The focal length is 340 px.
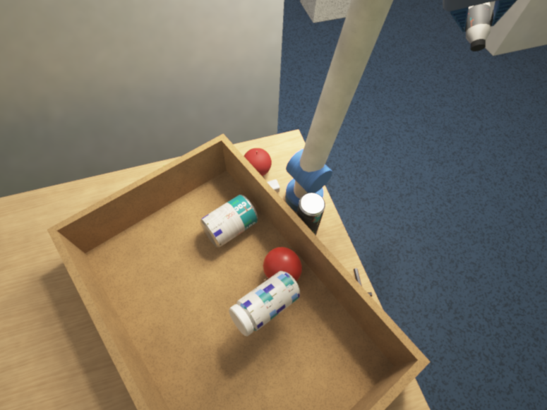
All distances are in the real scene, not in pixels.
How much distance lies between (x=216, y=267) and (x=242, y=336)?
155 millimetres

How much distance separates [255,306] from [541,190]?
196.3 cm

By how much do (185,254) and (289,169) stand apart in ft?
0.969

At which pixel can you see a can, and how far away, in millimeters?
(229, 220), 712 millimeters

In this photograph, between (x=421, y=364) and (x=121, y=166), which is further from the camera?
(x=121, y=166)

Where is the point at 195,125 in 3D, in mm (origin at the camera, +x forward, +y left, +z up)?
(1079, 249, 255)

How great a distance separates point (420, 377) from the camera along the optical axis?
1357 millimetres

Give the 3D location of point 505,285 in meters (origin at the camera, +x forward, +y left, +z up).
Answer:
(1.557, -1.072, -0.373)

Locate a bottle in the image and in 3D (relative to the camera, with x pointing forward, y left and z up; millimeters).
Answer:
(478,26), at (758, -460, 401)

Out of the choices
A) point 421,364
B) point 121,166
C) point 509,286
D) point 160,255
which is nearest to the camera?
point 421,364

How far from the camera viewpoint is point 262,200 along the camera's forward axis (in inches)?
29.79

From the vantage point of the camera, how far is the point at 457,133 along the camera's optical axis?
2.015 meters

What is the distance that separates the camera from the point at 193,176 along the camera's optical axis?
78.8 cm

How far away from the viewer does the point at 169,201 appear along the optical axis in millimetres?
800

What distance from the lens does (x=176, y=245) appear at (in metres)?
0.757

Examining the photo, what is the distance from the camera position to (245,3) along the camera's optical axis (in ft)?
2.627

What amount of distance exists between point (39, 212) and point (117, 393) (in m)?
0.456

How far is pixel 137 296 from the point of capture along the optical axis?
0.699 m

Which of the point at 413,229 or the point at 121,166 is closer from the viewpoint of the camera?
the point at 121,166

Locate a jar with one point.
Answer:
(265,303)
